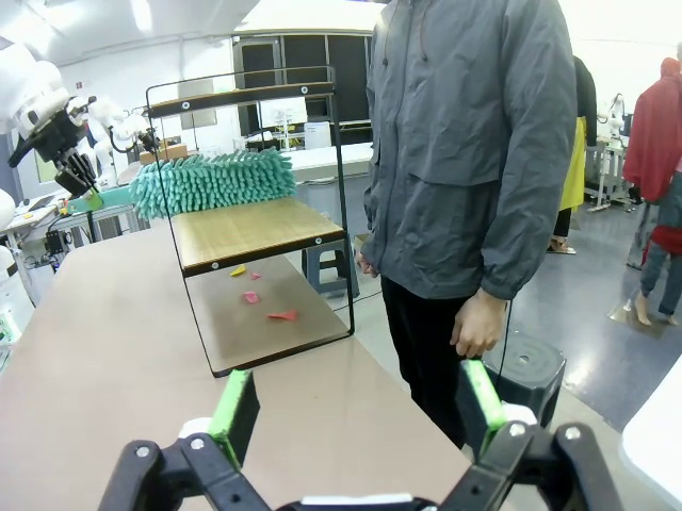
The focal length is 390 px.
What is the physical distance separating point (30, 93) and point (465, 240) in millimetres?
758

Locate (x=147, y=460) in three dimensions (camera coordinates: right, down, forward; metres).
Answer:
(-0.049, 0.049, 0.079)

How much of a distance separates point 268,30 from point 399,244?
621.4 cm

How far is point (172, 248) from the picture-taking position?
92.9cm

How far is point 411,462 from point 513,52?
533 millimetres

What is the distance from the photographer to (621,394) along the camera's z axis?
131.9 cm

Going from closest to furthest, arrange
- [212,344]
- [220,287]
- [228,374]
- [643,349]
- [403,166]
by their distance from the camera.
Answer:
1. [228,374]
2. [212,344]
3. [403,166]
4. [220,287]
5. [643,349]

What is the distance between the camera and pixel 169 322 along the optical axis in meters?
0.612

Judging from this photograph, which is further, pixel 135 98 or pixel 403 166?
pixel 135 98

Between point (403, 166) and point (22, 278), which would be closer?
point (403, 166)

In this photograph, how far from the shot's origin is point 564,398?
4.539ft

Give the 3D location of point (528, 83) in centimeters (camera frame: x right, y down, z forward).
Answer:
(25.2, -24.7, 43.4)

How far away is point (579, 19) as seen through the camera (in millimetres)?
4034

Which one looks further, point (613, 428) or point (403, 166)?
point (613, 428)

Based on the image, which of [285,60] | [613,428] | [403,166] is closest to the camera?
[403,166]

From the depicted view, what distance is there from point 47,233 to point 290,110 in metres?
4.199

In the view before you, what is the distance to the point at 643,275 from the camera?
1.691 metres

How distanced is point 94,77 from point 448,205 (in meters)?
6.089

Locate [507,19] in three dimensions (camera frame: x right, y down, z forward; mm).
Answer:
(232, -343, 420)

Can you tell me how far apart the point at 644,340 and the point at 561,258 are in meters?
1.125

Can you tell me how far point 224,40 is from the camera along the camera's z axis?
5.204 meters

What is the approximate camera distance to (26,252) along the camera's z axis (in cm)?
200.1

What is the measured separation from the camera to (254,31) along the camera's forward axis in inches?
210.65
